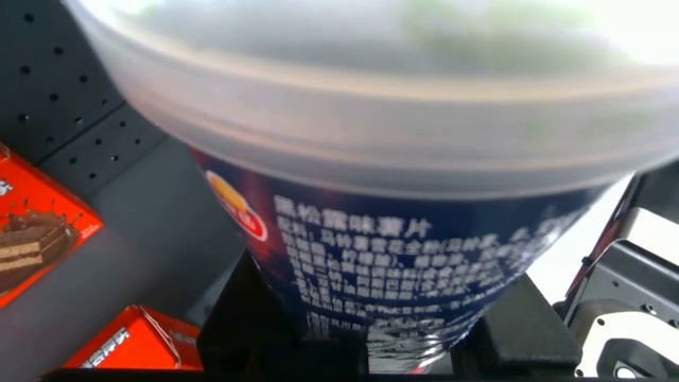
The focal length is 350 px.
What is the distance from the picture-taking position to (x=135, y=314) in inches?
6.22

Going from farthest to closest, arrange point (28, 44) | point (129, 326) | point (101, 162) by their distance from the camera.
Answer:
point (101, 162) → point (28, 44) → point (129, 326)

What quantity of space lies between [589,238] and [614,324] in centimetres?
10.9

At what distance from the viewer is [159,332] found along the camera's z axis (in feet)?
0.515

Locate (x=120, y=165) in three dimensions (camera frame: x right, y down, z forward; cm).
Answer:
(-20.4, -2.9, 32.2)

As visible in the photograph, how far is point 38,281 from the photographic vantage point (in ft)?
0.902

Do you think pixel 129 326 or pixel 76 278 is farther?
pixel 76 278

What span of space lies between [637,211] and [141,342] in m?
0.483

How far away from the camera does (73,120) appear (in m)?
0.273

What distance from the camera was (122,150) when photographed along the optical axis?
31.8 centimetres

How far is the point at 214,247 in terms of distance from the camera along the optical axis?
11.05 inches

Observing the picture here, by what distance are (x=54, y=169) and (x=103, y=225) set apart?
0.058 m

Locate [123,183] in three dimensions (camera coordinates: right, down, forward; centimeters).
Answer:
(-20.1, -1.2, 32.2)

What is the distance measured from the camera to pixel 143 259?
27.8cm

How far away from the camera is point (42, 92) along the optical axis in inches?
9.80

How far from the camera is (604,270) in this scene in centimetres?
37.9

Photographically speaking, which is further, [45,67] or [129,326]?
[45,67]

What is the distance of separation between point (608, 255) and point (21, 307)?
0.552 meters

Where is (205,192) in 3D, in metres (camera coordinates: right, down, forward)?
(-0.120, -0.003, 0.311)

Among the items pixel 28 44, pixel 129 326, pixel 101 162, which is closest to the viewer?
pixel 129 326

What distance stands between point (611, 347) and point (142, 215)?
0.451 meters

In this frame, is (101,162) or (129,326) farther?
(101,162)

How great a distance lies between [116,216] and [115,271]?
0.053 m
